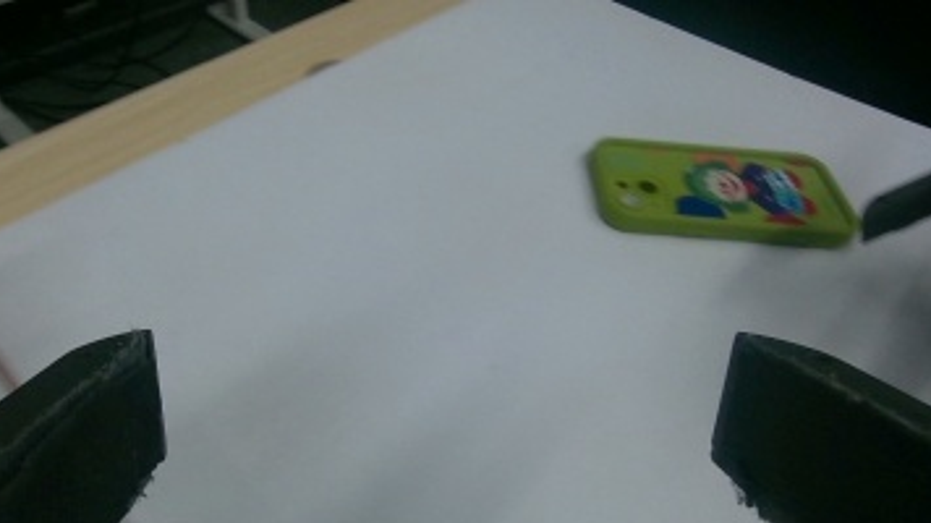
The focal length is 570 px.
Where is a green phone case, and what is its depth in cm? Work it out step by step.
Position in the image: (694, 189)
Edges: (595, 182), (848, 204)
Size in the image = √((848 - 595)² + (204 - 182)²) = 254 px
Real size ≈ 15.2 cm
Distance = focal length × real size / size in the image = 570 × 15.2 / 254 = 34.1 cm
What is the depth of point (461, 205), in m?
0.337
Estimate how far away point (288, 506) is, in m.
0.229
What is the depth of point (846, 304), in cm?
30.8
